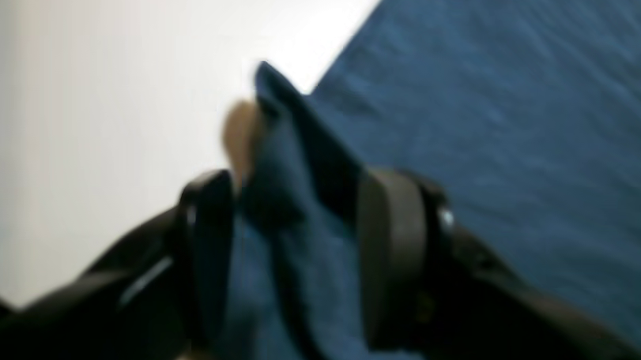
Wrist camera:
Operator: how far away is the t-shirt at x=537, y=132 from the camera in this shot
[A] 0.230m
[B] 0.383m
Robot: A
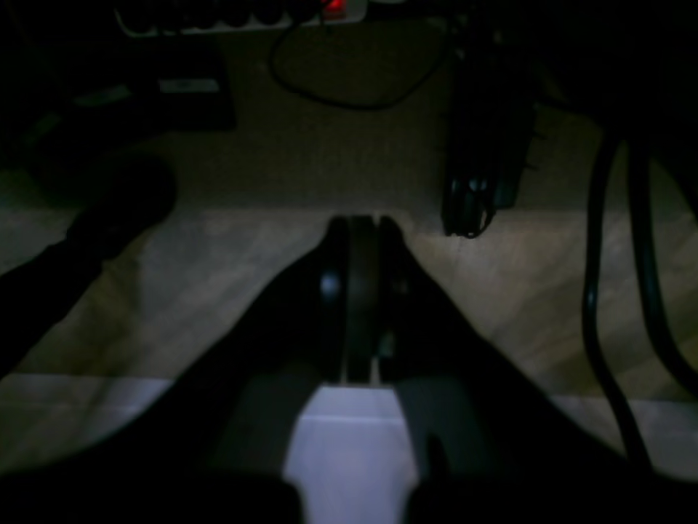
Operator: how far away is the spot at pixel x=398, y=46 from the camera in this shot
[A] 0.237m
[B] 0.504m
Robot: A
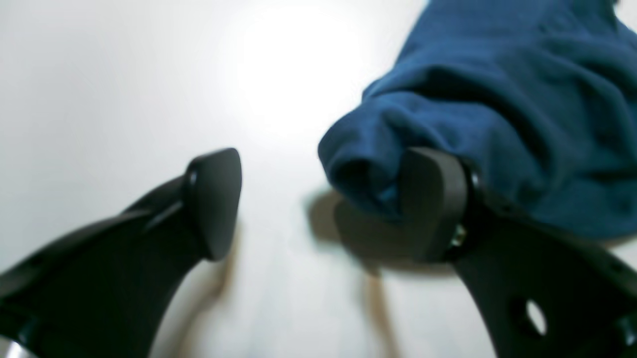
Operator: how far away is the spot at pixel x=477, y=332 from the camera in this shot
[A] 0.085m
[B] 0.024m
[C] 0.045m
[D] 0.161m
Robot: D
